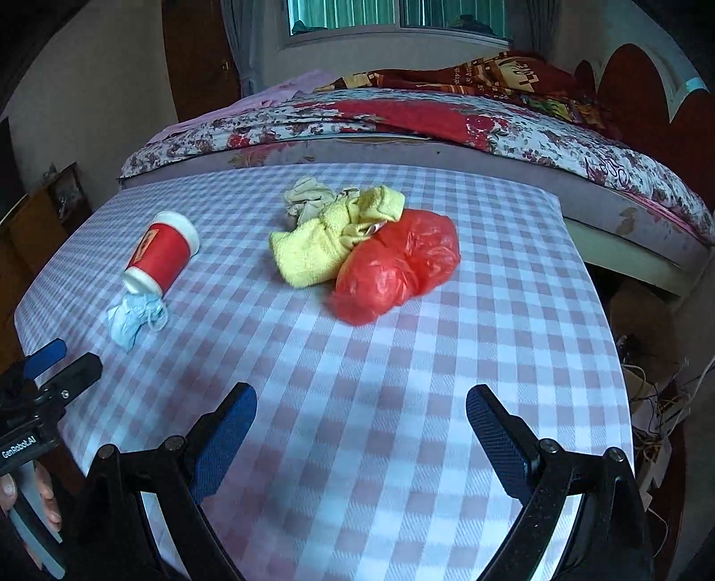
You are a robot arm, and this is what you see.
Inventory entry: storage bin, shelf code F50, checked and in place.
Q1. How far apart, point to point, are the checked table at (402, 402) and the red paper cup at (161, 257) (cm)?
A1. 24

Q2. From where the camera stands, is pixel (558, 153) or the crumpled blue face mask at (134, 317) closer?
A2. crumpled blue face mask at (134, 317)

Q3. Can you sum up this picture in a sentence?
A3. Black gripper jaws are held over a table with a checked cloth, where a few items of household clutter lie, with a bed and a window behind.

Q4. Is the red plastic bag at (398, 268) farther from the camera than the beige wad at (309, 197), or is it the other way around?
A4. beige wad

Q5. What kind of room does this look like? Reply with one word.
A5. Bedroom

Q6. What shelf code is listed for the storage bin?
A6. The storage bin's shelf code is F50.

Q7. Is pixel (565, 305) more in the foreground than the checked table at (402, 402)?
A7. no

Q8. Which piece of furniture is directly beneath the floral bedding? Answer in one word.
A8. Bed

